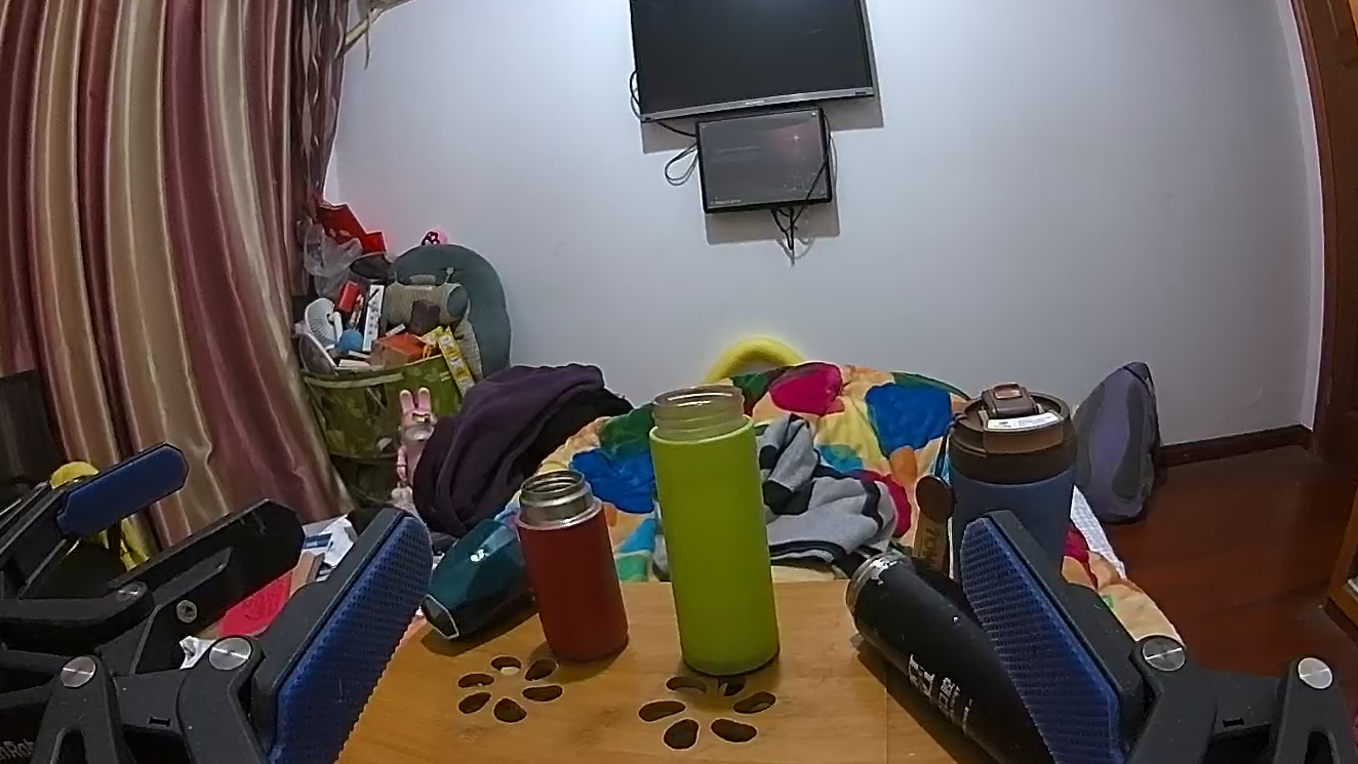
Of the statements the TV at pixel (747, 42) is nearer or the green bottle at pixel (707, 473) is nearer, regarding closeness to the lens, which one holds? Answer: the green bottle is nearer
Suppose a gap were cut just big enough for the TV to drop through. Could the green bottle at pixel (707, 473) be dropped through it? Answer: yes
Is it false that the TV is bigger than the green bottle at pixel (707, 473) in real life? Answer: no
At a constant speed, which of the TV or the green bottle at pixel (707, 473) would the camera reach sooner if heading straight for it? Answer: the green bottle
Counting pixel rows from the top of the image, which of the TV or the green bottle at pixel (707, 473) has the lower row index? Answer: the TV
